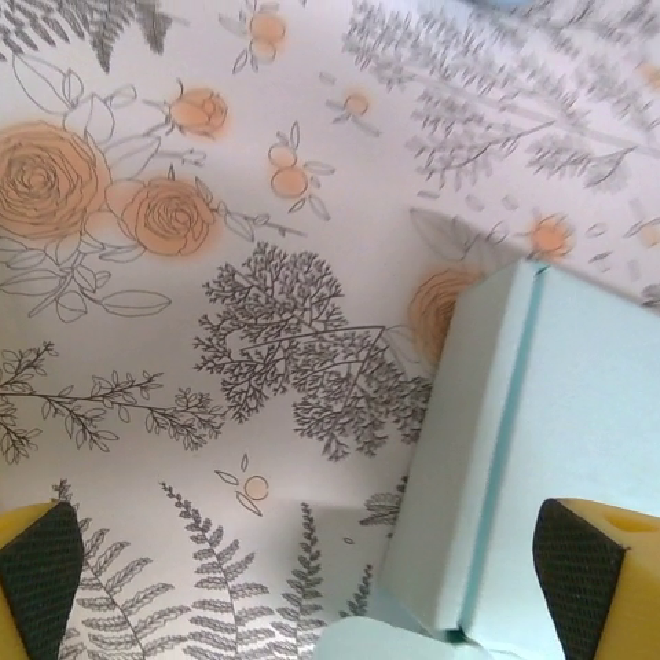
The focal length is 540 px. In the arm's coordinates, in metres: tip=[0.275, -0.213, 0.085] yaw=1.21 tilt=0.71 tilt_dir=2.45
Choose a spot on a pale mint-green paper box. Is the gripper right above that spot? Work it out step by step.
Pale mint-green paper box: at (574, 392)
Spot straight below the gripper: (241, 493)
Error right in the picture ≈ 0.087 m
Error up in the picture ≈ 0.027 m
Picture right, in the arm's axes = (cos(yaw), sin(yaw)) = (cos(1.21), sin(1.21)) = (0.353, 0.936)
Picture up, in the arm's axes = (-sin(yaw), cos(yaw)) = (-0.936, 0.353)
Move = error right · picture right + error up · picture up = 0.087 · (0.353, 0.936) + 0.027 · (-0.936, 0.353) = (0.005, 0.091) m
Target = tip + move = (0.275, -0.213) + (0.005, 0.091) = (0.280, -0.122) m
Distance to move = √(0.005² + 0.091²) = 0.091 m
Lined up (within 0.02 m)? 0.091 ≥ 0.02, so no
